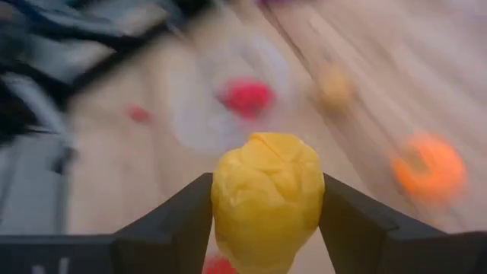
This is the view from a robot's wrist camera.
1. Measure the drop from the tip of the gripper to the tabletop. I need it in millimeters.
192 millimeters.
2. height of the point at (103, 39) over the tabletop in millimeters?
65 millimeters.
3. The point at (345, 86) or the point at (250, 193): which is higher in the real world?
The point at (250, 193).
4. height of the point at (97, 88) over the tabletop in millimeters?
0 millimeters.
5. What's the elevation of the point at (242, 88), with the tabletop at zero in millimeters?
46 millimeters.
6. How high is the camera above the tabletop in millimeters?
295 millimeters.
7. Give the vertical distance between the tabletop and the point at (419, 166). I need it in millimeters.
44 millimeters.
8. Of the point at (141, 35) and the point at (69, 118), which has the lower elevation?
The point at (69, 118).
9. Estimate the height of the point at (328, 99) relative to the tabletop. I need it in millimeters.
23 millimeters.
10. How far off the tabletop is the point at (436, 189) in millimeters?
39 millimeters.
